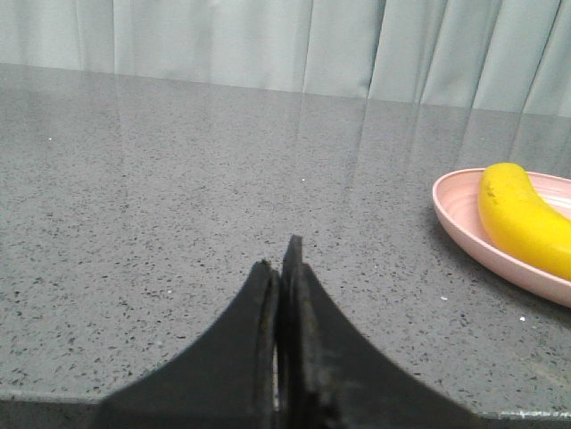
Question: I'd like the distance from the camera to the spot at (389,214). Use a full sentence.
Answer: Relative to the camera, the spot at (389,214) sits at a depth of 14.0 inches.

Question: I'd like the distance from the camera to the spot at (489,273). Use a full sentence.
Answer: Relative to the camera, the spot at (489,273) sits at a depth of 11.4 inches.

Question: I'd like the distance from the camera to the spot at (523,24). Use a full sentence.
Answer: Relative to the camera, the spot at (523,24) sits at a depth of 28.8 inches.

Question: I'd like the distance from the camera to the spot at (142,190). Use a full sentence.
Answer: Relative to the camera, the spot at (142,190) sits at a depth of 14.0 inches.

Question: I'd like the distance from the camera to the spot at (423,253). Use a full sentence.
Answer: Relative to the camera, the spot at (423,253) sits at a depth of 12.0 inches.

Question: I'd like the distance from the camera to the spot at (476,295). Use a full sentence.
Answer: Relative to the camera, the spot at (476,295) sits at a depth of 10.4 inches.

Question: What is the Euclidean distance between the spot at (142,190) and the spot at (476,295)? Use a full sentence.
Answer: The spot at (476,295) lies at a distance from the spot at (142,190) of about 10.1 inches.

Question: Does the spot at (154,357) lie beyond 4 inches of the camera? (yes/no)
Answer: yes

